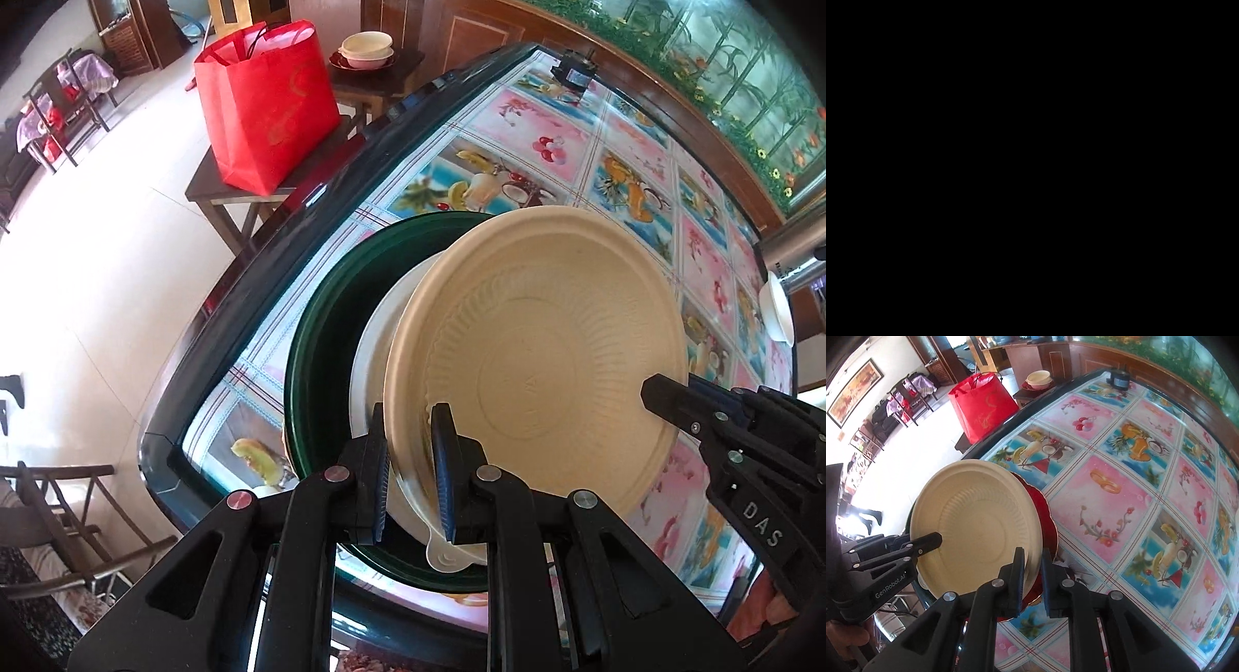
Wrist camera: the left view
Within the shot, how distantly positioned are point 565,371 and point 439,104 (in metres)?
0.300

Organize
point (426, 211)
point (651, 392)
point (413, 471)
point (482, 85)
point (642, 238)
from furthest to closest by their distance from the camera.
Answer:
point (482, 85)
point (642, 238)
point (426, 211)
point (651, 392)
point (413, 471)

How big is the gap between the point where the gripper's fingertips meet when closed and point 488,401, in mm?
40

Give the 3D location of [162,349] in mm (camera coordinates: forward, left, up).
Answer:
(881, 875, -40)

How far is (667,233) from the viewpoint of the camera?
26.8 cm

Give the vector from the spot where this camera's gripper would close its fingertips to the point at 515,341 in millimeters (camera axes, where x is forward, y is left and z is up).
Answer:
(16, -51, 34)

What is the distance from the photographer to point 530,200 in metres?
0.249

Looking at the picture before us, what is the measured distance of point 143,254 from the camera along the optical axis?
3.138 feet

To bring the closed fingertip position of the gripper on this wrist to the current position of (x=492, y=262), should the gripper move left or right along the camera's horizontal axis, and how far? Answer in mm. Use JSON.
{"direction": "right", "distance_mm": 33}

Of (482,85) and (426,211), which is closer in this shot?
(426,211)

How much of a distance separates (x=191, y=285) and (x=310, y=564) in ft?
3.962

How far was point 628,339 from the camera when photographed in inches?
5.22

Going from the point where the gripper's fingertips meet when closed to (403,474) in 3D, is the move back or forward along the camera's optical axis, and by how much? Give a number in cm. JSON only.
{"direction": "back", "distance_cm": 3.2}

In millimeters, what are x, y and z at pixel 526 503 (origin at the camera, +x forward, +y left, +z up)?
(65, -28, -39)

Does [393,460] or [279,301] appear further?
[279,301]

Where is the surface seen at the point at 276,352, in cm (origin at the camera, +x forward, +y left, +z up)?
(19.2, 8.5, -0.9)

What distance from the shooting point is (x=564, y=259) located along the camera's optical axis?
0.129 metres

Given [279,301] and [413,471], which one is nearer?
[413,471]

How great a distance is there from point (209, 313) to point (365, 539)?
200 millimetres

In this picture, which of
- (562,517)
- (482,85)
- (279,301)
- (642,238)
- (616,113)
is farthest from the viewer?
(616,113)

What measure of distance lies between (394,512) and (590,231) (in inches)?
5.31

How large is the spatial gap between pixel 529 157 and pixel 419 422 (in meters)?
0.289

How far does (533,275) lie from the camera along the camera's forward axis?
135 millimetres

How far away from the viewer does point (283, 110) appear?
0.386 m

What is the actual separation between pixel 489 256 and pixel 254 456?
17.3 centimetres

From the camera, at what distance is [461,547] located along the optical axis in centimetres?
9.8

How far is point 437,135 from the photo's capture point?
26.1 centimetres
